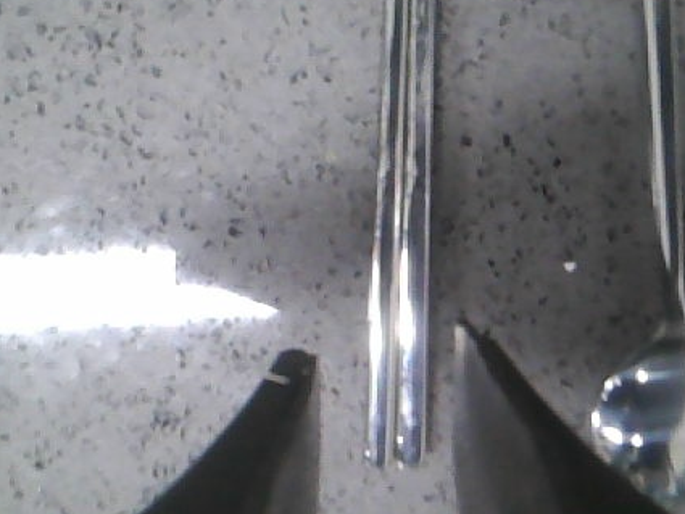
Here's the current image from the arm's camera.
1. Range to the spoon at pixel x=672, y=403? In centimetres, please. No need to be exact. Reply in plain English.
The camera sees the spoon at pixel x=672, y=403 at a depth of 18 cm.
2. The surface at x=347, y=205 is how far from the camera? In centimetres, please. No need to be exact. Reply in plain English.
The photo places the surface at x=347, y=205 at a depth of 18 cm.
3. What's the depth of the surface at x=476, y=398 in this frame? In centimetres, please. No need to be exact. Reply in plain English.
Measured from the camera, the surface at x=476, y=398 is 10 cm away.
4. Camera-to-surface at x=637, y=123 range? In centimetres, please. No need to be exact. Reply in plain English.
The distance from the camera to the surface at x=637, y=123 is 17 cm.
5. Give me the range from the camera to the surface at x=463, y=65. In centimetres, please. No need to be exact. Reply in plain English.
The distance from the camera to the surface at x=463, y=65 is 17 cm.
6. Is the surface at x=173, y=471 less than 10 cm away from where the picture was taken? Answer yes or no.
No.
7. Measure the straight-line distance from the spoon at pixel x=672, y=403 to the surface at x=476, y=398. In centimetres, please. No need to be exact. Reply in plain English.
The straight-line distance between the spoon at pixel x=672, y=403 and the surface at x=476, y=398 is 10 cm.
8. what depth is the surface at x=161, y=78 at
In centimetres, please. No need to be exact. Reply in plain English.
The range from the camera to the surface at x=161, y=78 is 17 cm.
